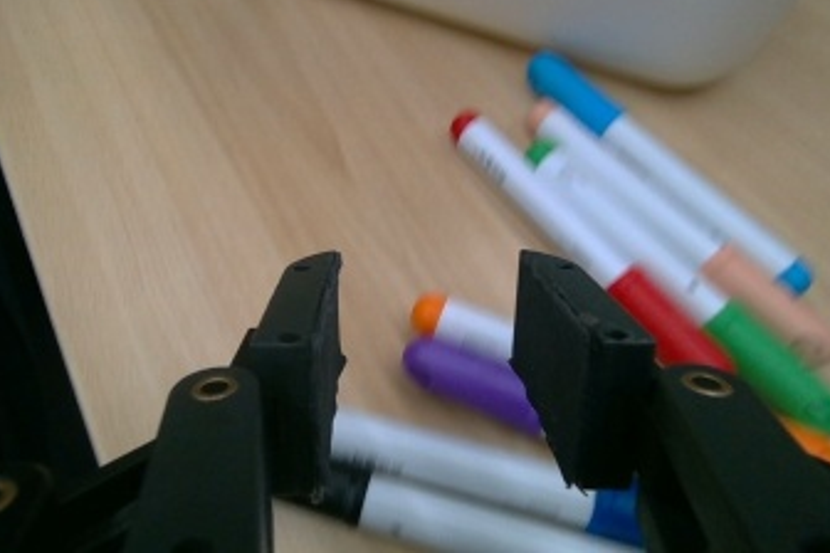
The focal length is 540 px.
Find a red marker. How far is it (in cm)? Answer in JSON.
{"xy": [685, 346], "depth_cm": 17.0}
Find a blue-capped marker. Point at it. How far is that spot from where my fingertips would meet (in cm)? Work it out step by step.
Where the fingertips would meet: pixel (426, 288), depth ≈ 11.2 cm
Blue-capped marker: pixel (561, 85), depth ≈ 22.3 cm
Ahead = object depth − fingertip depth = 22.3 − 11.2 = 11.1 cm
Right of the fingertips ≈ 6.5 cm
Down from the fingertips ≈ -7.8 cm
Total distance = √(ahead² + right² + down²) = √(11.1² + 6.5² + (-7.8)²) = 15.0 cm
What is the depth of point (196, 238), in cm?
20.7
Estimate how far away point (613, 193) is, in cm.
19.9
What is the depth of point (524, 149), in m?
0.23
